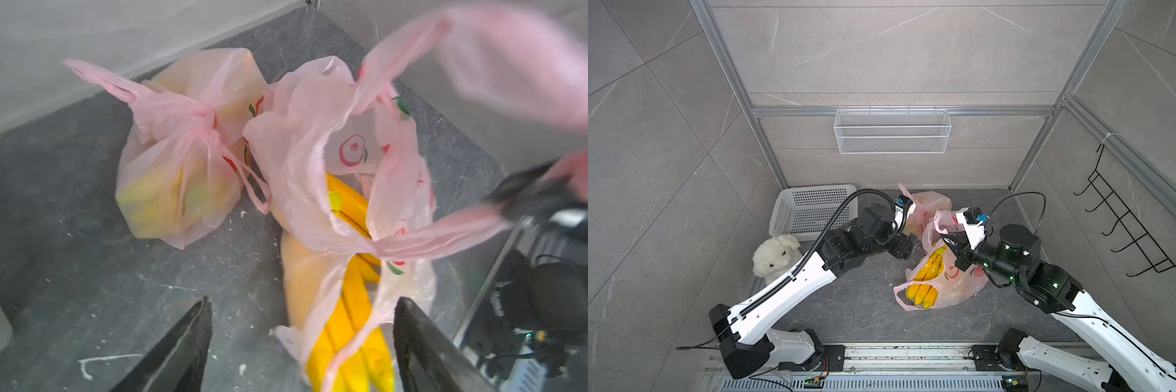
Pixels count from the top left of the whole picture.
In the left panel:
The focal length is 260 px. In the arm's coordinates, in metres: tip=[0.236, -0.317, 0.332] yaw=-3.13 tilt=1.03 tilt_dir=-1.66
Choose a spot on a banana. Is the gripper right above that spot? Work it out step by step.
Banana: at (355, 331)
Spot straight below the gripper: (267, 335)
Offset right in the image ~ 0.087 m
Offset up in the image ~ 0.002 m
Image right, in the arm's axes = (cos(yaw), sin(yaw)) = (cos(-3.13), sin(-3.13)) = (-1.000, -0.012)
Image up, in the arm's axes = (-sin(yaw), cos(yaw)) = (0.012, -1.000)
Move = offset right * image right + offset up * image up = 0.087 * (-1.000, -0.012) + 0.002 * (0.012, -1.000) = (-0.087, -0.003) m
Goal = tip + move = (0.236, -0.317) + (-0.087, -0.003) = (0.149, -0.320) m
Distance to move = sqrt((-0.087)**2 + (-0.003)**2) = 0.087 m
Lined up (within 0.02 m)? 0.087 >= 0.02, so no
